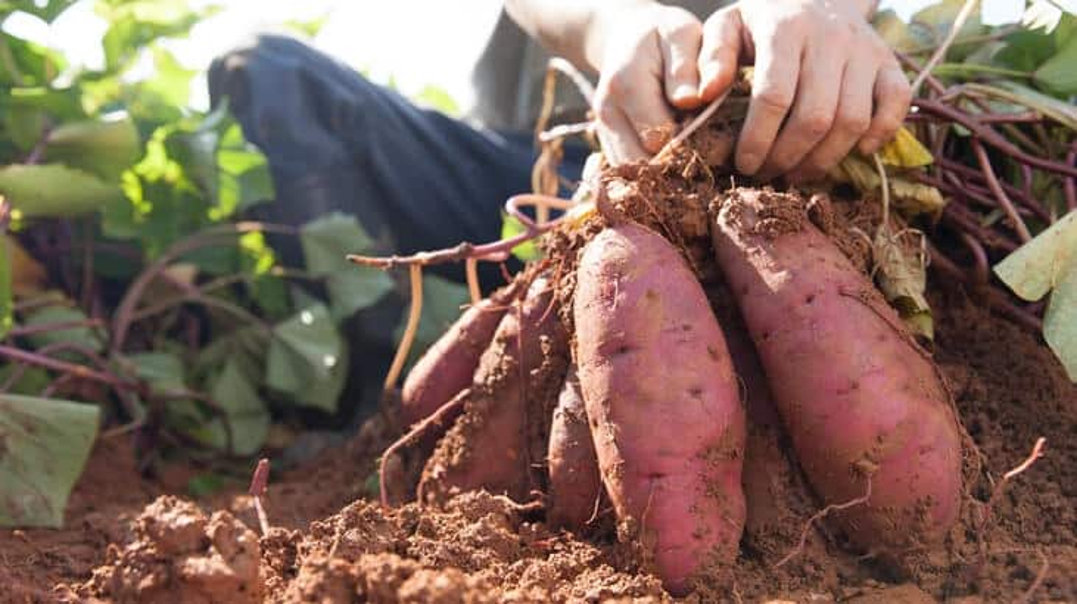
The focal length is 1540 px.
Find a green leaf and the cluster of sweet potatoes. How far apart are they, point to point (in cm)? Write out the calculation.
Green leaf: pixel (307, 358), depth ≈ 123.2 cm
Cluster of sweet potatoes: pixel (694, 392), depth ≈ 79.9 cm
Gap in the image plane ≈ 26.6 cm
Depth gap = 123.2 − 79.9 = 43.3 cm
Distance = √(gap in the image plane² + depth gap²) = √(26.6² + 43.3²) = 50.8 cm
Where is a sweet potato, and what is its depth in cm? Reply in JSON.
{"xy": [659, 401], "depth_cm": 79.8}
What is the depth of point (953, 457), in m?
0.802
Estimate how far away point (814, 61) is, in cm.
85.4
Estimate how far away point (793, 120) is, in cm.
85.3
